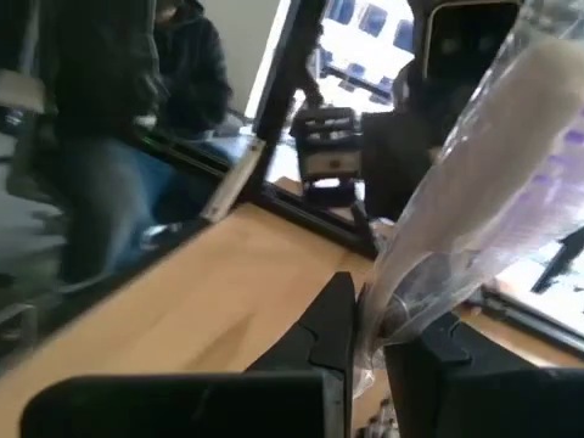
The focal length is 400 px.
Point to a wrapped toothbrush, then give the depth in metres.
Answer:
(507, 170), 0.062 metres

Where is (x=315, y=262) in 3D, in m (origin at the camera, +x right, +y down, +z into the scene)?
(0.036, 0.062, 0.567)

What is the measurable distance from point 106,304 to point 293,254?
0.836 feet

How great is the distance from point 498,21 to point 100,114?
0.66m

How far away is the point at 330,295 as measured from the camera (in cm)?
8.8

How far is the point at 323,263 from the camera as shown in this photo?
0.57m

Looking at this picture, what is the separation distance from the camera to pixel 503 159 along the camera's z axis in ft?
0.20

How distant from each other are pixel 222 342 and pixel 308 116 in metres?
0.26

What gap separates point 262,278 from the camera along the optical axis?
495mm

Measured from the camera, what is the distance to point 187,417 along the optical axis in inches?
1.41

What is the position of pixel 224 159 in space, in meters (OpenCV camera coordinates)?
(-0.116, -0.104, 0.705)

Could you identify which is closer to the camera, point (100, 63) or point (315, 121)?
point (315, 121)

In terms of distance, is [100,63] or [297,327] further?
[100,63]

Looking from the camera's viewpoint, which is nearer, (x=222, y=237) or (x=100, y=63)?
(x=222, y=237)

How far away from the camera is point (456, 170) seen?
0.07 meters

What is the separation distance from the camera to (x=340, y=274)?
3.92 inches

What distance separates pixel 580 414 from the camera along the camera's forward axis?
0.106 feet

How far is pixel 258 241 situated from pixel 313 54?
0.911ft
